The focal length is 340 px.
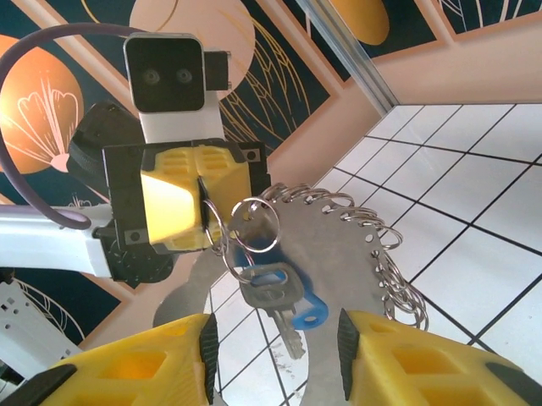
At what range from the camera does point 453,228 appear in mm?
400

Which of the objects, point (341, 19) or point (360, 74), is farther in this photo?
point (360, 74)

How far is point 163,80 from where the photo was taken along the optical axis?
0.195 meters

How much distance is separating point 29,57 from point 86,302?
0.531 metres

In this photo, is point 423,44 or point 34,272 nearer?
point 423,44

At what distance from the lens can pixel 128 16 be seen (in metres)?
0.647

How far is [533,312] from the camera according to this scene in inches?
11.01

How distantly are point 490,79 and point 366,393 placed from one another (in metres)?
0.590

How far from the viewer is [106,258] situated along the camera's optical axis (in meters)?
0.302

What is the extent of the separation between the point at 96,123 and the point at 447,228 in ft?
1.289

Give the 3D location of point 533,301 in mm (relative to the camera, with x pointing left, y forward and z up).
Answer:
(-227, 285, -82)

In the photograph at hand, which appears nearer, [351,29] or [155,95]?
[155,95]

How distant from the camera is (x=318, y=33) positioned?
736 millimetres

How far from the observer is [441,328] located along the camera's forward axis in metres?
0.325

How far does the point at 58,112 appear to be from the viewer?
0.664 meters

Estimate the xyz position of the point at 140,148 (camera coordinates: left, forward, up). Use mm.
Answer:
(78, 200, 35)

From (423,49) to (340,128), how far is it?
0.262 m
